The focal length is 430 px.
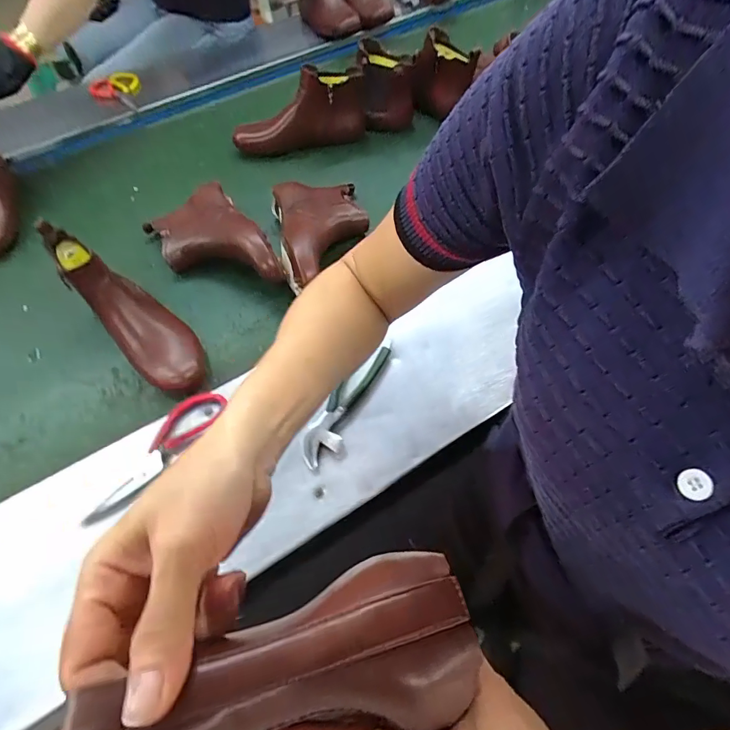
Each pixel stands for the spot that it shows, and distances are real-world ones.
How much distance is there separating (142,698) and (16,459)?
1.820 feet

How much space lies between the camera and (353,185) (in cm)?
78.7

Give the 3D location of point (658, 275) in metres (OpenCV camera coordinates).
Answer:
(0.123, -0.037, 0.182)

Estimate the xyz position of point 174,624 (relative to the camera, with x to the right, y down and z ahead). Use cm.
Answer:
(-7.4, 10.1, 16.9)

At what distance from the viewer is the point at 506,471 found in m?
0.436

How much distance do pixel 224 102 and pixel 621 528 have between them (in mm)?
1123

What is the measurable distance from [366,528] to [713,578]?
349 mm

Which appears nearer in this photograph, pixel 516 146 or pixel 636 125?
pixel 636 125

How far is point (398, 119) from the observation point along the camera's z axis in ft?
3.075

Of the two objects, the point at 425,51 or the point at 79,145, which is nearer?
the point at 425,51

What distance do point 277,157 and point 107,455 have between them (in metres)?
0.662

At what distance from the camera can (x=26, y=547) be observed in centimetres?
47.0

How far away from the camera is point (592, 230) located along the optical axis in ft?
0.632

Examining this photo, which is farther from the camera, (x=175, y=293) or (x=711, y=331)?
(x=175, y=293)

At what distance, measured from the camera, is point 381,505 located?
0.490 meters

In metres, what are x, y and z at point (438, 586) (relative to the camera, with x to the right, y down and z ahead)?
(0.032, 0.097, 0.188)

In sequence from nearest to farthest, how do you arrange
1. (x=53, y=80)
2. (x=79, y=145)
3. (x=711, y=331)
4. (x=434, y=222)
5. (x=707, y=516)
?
(x=711, y=331) < (x=707, y=516) < (x=434, y=222) < (x=79, y=145) < (x=53, y=80)

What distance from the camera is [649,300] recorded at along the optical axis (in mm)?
186

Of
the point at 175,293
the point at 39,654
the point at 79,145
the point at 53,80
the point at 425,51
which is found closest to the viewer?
the point at 39,654

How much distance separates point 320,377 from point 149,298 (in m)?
0.438

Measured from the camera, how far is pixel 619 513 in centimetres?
20.7

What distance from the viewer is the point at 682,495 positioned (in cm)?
18.4

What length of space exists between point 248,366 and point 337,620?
0.465 meters
